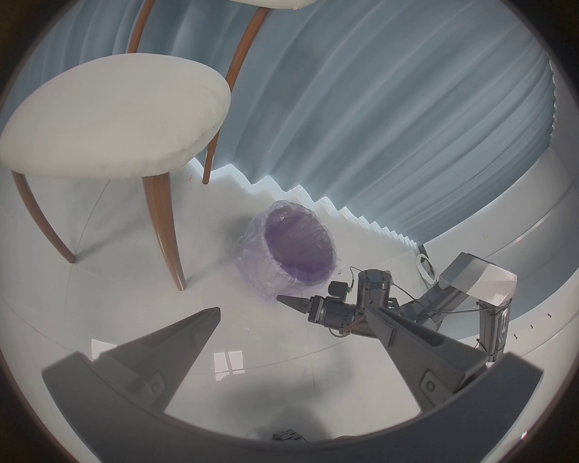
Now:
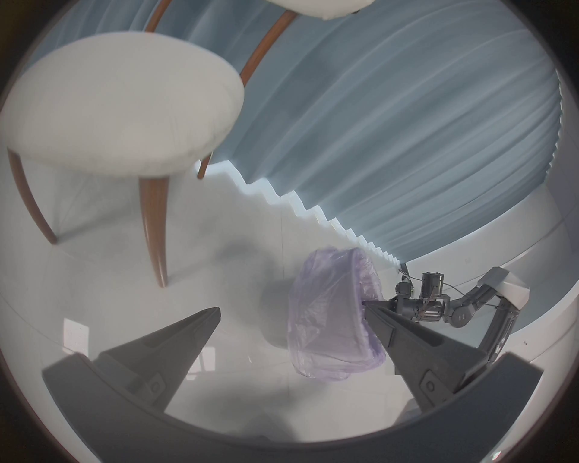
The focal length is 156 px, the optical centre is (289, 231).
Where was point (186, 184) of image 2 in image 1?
[193, 190]
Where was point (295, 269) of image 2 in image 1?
hidden
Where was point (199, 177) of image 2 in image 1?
[204, 182]
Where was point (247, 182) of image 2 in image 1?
[251, 182]
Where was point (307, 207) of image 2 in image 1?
[314, 199]
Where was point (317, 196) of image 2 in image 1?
[323, 187]
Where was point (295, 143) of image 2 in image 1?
[293, 136]
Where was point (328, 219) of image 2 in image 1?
[338, 208]
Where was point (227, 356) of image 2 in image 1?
[249, 352]
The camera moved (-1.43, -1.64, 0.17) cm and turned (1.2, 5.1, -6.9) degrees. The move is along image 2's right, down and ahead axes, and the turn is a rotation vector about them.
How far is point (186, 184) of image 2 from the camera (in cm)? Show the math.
Match in image 1: (193, 190)
Lens distortion: too large to triangulate
Depth ≈ 51.1 cm
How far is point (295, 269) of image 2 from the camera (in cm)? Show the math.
Match in image 1: hidden, so can't triangulate
Depth ≈ 70.1 cm
